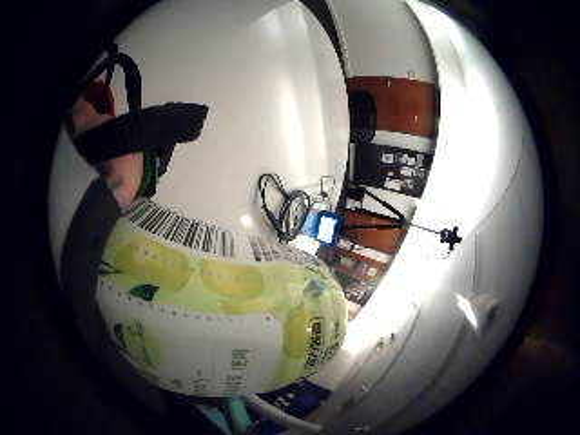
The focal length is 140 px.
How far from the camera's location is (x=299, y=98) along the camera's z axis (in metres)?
0.31

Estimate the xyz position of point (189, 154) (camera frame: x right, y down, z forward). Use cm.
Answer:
(-14.9, -7.7, 15.5)

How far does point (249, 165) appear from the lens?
0.25 m

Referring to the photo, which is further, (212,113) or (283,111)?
(283,111)

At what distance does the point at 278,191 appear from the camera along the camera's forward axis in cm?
33.1

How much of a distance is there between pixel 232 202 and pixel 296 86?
1.121 feet

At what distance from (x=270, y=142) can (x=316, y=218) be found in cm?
34.6

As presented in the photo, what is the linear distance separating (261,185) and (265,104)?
0.18m

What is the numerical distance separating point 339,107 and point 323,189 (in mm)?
394

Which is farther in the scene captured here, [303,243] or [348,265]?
[348,265]

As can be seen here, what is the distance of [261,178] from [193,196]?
0.14 metres

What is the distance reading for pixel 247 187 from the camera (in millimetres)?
253

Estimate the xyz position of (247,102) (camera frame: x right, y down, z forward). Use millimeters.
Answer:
(-87, -199, 203)

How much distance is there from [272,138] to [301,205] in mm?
223

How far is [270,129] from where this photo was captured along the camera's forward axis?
0.27 m

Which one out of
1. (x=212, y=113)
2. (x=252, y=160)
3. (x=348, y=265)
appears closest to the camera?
(x=212, y=113)

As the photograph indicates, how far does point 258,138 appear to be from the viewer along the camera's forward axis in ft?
0.81

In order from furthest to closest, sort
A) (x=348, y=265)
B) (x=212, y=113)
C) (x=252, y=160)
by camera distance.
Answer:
1. (x=348, y=265)
2. (x=252, y=160)
3. (x=212, y=113)

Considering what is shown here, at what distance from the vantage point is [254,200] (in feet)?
0.90

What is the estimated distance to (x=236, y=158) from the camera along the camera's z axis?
0.22 m

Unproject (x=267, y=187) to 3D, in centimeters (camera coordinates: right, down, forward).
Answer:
(-6.0, -4.9, 29.8)

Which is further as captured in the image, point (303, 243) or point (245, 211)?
point (303, 243)

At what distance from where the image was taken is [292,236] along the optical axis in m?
0.37
